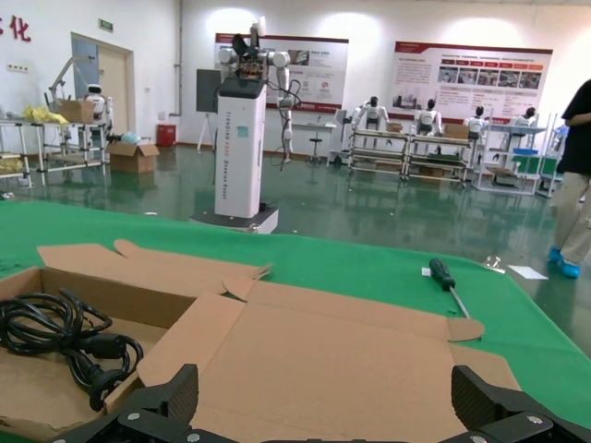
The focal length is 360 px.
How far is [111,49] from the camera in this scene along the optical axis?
5717 millimetres

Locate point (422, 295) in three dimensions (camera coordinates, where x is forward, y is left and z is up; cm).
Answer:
(61.1, -21.2, -12.2)

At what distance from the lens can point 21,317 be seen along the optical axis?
41.7 centimetres

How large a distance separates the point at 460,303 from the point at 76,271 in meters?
0.577

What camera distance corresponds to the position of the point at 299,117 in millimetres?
6669

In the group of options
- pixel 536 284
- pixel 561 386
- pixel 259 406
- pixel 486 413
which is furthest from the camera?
pixel 536 284

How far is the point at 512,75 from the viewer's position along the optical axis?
19.349ft

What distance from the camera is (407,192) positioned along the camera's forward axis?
17.124 feet

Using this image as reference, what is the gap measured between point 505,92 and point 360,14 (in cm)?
277.3

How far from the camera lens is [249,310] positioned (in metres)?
0.469

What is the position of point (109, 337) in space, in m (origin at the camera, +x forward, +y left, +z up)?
(0.375, 0.196, -0.119)

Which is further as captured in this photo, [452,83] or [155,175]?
[452,83]

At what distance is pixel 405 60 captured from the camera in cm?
614.7

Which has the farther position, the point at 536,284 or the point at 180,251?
the point at 536,284

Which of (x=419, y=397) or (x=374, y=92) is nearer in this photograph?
(x=419, y=397)

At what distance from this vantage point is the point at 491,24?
227.90 inches

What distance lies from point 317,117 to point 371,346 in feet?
21.434

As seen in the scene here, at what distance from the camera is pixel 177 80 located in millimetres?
6984

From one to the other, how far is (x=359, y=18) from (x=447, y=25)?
1448mm

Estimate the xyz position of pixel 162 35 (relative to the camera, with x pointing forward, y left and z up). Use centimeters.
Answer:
(650.0, 243.8, 341.4)

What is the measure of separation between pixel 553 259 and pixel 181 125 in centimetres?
645.6

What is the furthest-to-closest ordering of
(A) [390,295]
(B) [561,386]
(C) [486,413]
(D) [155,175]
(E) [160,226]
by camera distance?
(D) [155,175] > (E) [160,226] > (A) [390,295] > (B) [561,386] > (C) [486,413]

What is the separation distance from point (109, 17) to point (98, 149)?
2.188 meters
